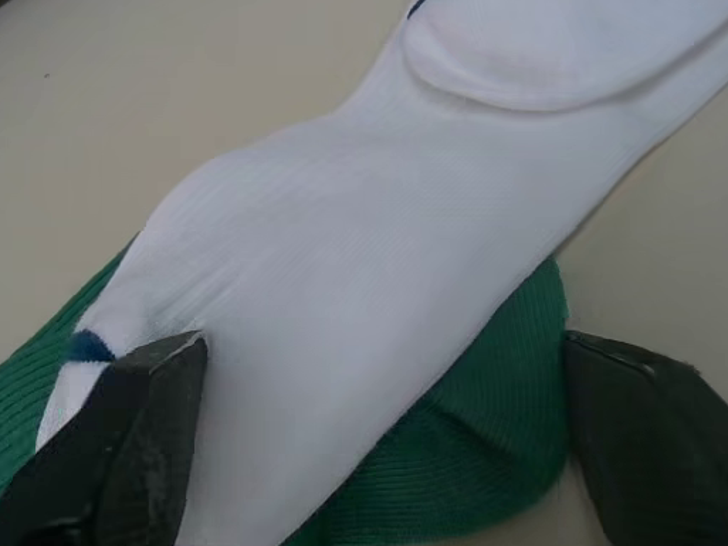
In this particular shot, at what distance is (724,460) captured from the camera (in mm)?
62

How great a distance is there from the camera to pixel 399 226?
11.0 centimetres

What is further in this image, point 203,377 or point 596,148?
point 596,148

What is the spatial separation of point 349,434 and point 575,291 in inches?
2.09

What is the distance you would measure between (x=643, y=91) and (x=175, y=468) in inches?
4.82

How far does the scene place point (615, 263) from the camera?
0.114 meters

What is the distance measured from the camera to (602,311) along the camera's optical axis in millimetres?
108

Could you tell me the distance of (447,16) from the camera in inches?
5.68

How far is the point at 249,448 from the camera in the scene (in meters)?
0.091

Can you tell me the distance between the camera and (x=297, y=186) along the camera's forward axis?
11.8 centimetres

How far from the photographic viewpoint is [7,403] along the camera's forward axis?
11.9 centimetres

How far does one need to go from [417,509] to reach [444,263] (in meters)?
0.043

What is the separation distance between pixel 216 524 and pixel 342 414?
2.6cm

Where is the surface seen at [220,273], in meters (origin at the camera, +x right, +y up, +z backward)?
(-0.028, 0.000, -0.108)

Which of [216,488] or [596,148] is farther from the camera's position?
[596,148]

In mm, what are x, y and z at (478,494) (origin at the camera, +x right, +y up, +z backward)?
(19, -36, -92)

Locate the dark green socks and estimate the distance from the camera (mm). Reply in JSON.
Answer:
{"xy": [473, 436], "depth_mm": 93}
